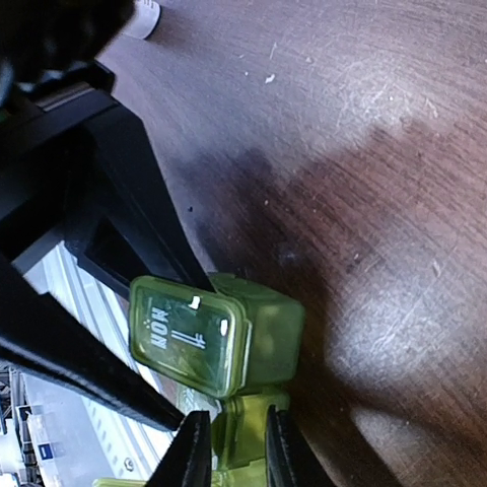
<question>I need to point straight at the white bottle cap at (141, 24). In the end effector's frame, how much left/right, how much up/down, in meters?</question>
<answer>left: 0.063, up: 0.141</answer>
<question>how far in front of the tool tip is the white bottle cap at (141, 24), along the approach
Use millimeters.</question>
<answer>171</answer>
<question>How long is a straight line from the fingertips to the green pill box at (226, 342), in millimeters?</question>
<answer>31</answer>
